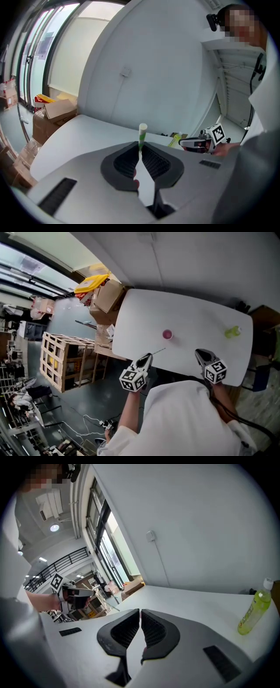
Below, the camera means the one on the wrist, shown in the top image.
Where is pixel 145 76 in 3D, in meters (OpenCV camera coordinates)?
(0.057, -0.339, 0.599)

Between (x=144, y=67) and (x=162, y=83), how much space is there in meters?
0.254

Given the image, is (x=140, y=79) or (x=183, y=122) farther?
(x=183, y=122)

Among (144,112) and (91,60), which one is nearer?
(91,60)

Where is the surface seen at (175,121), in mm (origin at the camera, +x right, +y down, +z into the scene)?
(564, 168, 982)

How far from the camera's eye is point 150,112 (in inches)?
30.48

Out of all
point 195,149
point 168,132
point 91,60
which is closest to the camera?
point 195,149

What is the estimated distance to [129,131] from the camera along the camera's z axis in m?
0.606

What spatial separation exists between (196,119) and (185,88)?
979mm

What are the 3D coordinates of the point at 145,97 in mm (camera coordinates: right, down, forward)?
(61, -148, 682)

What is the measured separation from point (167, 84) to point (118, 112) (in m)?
0.617

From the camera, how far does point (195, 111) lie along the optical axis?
1073mm

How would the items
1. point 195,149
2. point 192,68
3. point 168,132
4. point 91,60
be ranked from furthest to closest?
point 168,132 → point 192,68 → point 91,60 → point 195,149

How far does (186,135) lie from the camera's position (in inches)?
51.36

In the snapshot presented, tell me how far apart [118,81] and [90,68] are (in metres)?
0.277

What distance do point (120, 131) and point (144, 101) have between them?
384 mm

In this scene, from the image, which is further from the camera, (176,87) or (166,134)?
(166,134)

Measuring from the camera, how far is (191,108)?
998 millimetres

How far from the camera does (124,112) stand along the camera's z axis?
2.238ft

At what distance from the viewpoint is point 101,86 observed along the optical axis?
1.721 ft

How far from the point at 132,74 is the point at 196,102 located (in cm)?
118.0

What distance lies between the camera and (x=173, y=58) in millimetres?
580

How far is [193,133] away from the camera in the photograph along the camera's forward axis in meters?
1.403
